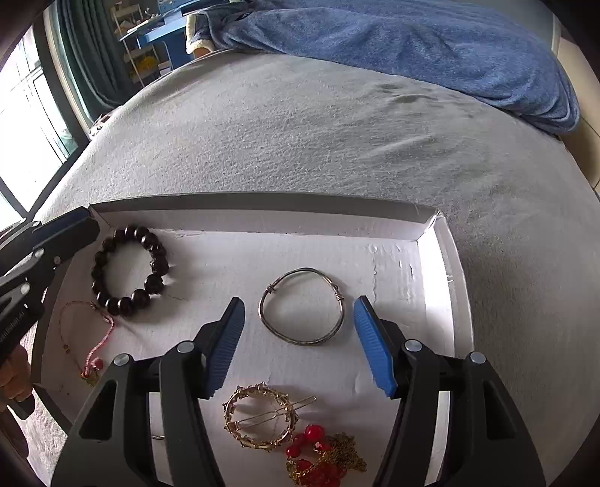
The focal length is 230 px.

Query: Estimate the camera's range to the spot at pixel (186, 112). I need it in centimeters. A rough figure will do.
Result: Approximately 32 centimetres.
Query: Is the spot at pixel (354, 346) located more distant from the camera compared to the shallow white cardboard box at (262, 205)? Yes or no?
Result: No.
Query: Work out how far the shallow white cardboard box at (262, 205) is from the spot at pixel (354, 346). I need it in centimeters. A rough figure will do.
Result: Approximately 10 centimetres.
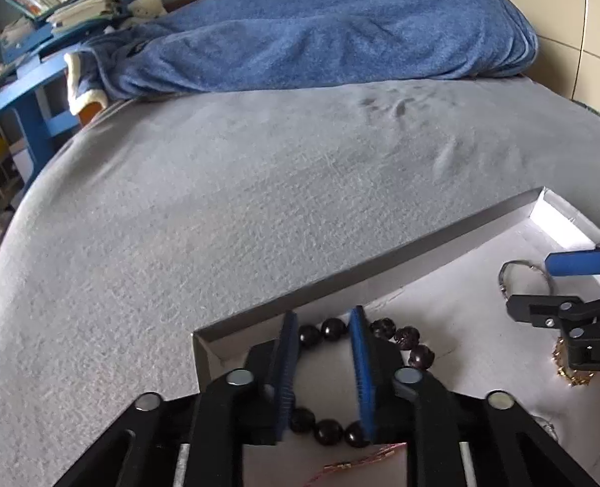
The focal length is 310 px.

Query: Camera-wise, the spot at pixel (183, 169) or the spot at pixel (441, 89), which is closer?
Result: The spot at pixel (183, 169).
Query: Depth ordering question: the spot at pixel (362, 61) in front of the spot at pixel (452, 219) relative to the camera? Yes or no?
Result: No.
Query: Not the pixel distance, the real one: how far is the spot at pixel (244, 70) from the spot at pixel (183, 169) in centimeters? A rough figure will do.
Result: Approximately 44 centimetres.
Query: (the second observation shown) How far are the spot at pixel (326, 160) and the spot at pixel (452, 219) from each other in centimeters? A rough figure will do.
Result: Approximately 16 centimetres.
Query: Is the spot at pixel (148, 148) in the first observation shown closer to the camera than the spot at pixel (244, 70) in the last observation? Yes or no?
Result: Yes.
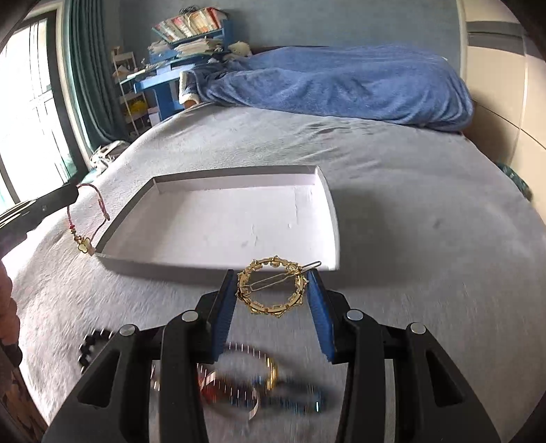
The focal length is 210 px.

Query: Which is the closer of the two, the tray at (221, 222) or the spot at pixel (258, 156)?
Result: The tray at (221, 222).
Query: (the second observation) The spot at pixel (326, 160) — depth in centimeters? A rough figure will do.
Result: Approximately 34 centimetres.
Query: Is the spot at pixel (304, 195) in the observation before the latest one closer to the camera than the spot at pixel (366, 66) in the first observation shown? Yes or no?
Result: Yes.
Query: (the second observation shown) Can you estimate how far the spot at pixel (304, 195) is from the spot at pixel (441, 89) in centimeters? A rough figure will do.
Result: Approximately 51 centimetres.
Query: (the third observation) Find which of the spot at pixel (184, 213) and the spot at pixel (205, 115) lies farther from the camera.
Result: The spot at pixel (205, 115).
